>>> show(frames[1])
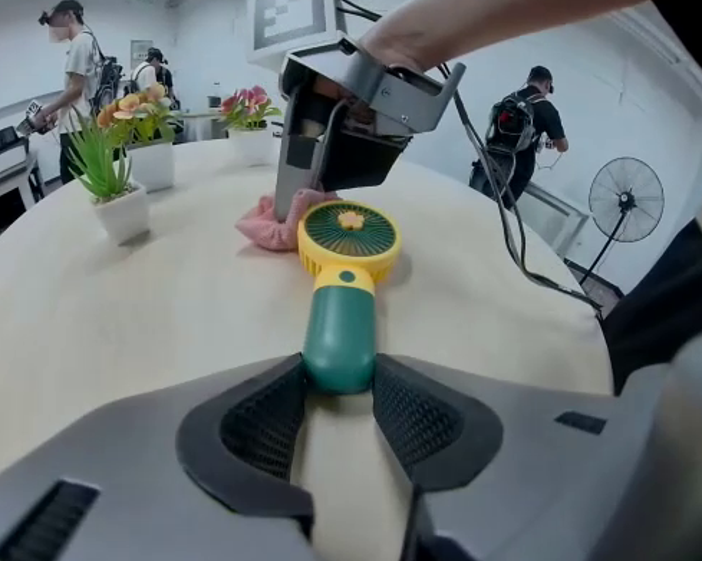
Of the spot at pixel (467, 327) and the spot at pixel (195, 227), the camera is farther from the spot at pixel (195, 227).
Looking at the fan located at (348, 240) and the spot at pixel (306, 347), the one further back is the fan located at (348, 240).
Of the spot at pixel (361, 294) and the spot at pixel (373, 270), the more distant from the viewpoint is the spot at pixel (373, 270).
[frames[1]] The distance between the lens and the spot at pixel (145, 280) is 133mm.
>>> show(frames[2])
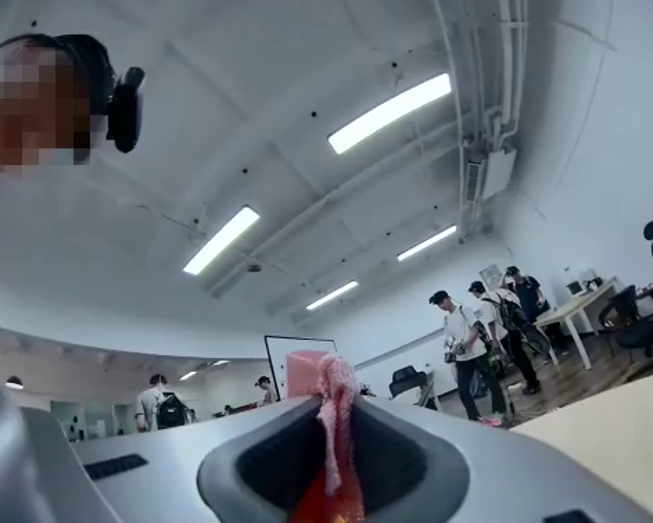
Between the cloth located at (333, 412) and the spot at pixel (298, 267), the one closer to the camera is the cloth located at (333, 412).
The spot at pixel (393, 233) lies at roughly 4333mm from the camera.
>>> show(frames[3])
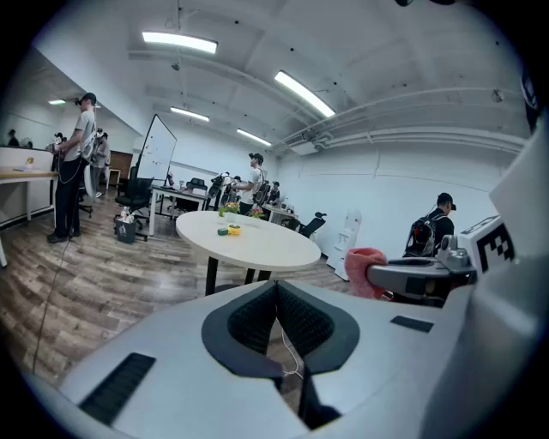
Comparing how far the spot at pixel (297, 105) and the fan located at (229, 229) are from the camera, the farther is the spot at pixel (297, 105).
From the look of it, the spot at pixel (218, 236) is 634mm from the camera.
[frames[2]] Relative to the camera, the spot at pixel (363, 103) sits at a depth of 2310mm.
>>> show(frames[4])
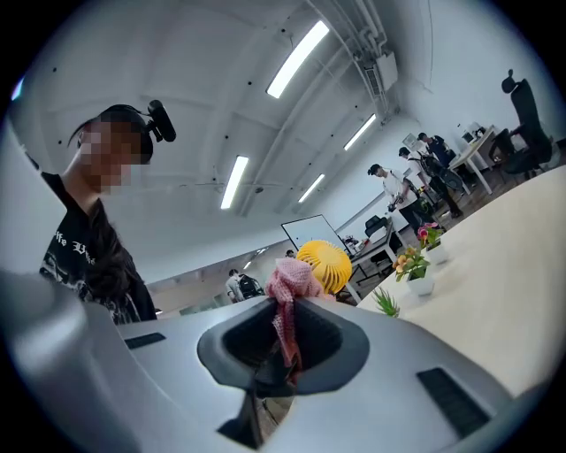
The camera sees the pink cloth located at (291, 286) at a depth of 99mm.
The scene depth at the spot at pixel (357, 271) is 2886mm.
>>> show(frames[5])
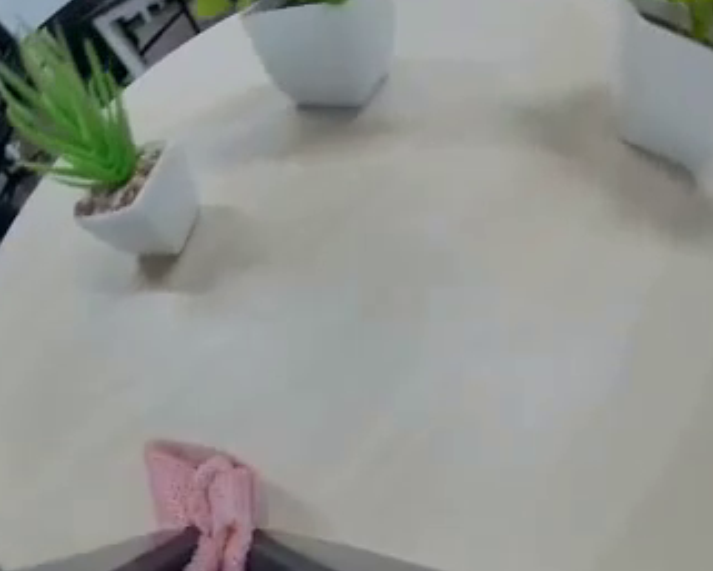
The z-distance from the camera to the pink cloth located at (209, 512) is 81mm.
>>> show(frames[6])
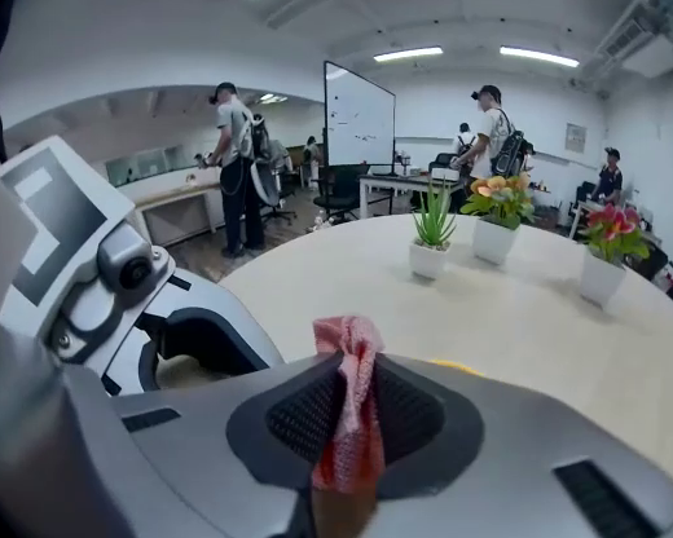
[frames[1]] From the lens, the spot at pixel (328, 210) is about 162mm away.
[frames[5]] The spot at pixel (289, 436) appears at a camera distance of 117mm.
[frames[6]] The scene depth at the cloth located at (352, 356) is 100mm.
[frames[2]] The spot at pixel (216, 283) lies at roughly 3904mm from the camera.
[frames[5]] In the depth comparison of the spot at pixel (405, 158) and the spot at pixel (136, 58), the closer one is the spot at pixel (405, 158).
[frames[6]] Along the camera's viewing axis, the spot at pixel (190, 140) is 2841mm out.
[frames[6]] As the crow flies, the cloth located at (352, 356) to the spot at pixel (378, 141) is 2463mm.
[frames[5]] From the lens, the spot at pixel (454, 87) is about 221mm away.
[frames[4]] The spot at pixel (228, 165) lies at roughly 2854mm from the camera.
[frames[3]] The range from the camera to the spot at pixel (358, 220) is 2542mm.
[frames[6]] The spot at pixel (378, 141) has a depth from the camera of 1974mm.
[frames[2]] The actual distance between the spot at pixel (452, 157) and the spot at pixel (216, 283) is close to 4843mm.
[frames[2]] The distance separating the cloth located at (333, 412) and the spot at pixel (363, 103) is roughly 3050mm.
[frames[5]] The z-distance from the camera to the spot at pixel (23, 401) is 133mm.
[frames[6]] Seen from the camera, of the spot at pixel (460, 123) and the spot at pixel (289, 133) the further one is the spot at pixel (289, 133).
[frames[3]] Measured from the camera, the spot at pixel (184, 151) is 3936mm away.
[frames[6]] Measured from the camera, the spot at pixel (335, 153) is 1594mm away.
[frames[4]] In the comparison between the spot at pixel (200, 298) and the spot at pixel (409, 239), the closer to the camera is the spot at pixel (409, 239).
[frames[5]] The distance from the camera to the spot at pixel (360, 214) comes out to 170mm.
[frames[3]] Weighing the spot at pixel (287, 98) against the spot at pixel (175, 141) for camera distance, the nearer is the spot at pixel (175, 141).
